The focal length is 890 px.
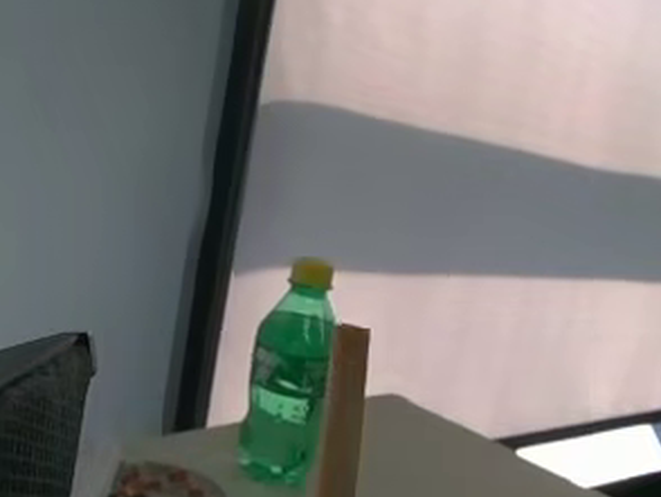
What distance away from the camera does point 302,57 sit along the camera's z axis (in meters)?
1.00

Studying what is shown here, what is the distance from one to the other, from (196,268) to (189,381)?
0.434 feet

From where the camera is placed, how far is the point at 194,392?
1.01 metres

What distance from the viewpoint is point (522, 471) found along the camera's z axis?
2.463 feet

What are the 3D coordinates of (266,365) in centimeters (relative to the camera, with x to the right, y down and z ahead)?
(-4.6, 8.4, 63.5)

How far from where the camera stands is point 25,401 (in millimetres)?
80

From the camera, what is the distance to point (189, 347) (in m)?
0.99

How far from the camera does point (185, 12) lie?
869mm

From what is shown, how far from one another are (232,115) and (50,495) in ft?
2.87

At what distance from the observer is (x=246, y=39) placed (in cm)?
92.8

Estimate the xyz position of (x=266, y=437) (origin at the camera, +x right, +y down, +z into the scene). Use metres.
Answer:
(-0.046, 0.136, 0.634)

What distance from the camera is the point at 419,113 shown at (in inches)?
44.76

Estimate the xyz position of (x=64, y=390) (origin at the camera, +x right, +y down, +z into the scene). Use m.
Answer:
(-0.028, 0.015, 0.093)

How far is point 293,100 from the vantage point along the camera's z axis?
1007 millimetres
